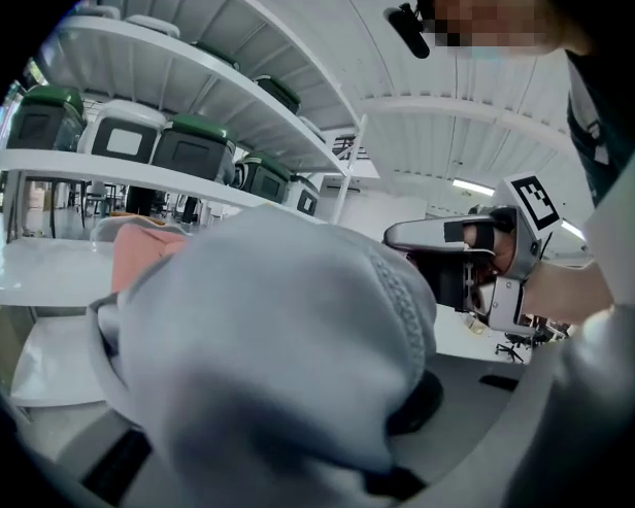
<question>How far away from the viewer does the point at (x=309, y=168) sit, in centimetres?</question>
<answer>About 118.7 cm from the camera.</answer>
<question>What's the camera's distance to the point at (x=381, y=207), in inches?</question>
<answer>It's 166.3 in away.</answer>
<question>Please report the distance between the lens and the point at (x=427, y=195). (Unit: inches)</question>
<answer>The point at (x=427, y=195) sits about 133.4 in away.</answer>
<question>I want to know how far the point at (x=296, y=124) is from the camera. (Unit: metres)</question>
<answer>About 0.598 m.</answer>
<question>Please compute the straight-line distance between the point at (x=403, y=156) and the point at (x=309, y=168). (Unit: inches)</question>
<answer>Roughly 93.6 in.</answer>
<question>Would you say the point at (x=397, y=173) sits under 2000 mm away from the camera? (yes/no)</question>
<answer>No</answer>
